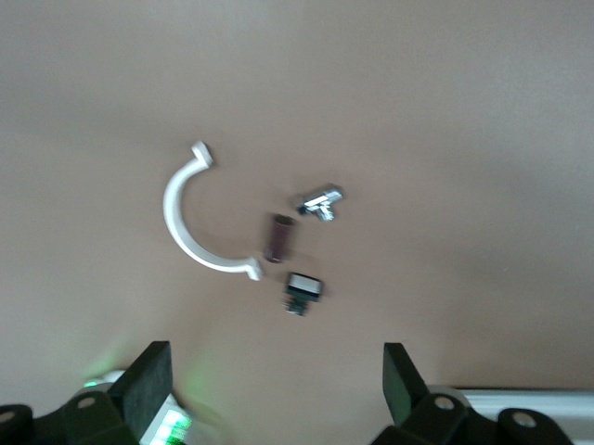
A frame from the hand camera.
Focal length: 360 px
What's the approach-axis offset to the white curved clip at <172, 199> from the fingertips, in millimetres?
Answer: 325 millimetres
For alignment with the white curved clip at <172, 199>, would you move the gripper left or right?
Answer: Left
